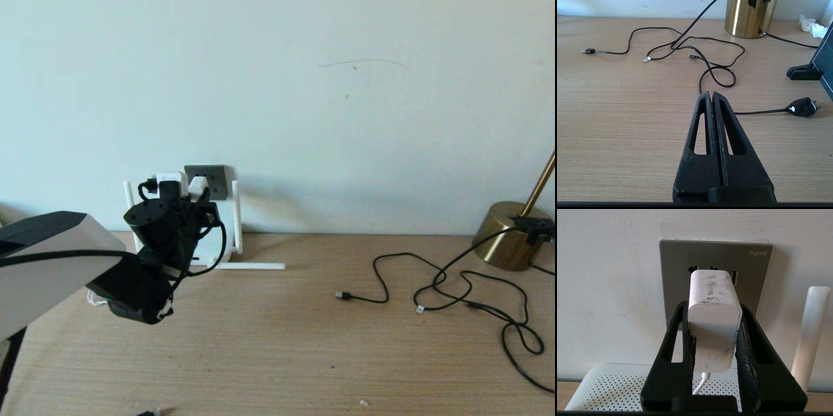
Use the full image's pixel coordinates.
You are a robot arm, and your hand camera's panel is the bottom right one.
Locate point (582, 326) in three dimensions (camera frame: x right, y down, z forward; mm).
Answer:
(-131, 16, 216)

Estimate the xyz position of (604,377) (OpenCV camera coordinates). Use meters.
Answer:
(-0.113, 0.082, 0.231)

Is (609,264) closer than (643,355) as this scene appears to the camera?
Yes

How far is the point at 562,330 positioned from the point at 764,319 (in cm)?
23.4

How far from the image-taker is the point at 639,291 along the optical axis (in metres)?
0.188

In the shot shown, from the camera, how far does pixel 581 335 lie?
22.4 cm

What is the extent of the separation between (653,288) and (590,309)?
0.078m

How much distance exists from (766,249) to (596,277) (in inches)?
6.22

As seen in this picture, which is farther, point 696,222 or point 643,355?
point 643,355

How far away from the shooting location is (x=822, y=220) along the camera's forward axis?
152mm

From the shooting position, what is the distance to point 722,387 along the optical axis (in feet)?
0.716

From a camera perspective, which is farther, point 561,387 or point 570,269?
point 561,387

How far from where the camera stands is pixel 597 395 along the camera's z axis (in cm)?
21.1

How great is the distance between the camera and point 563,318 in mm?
212

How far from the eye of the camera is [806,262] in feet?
0.552

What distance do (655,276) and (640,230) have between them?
4.1cm

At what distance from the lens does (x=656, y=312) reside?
0.659 feet
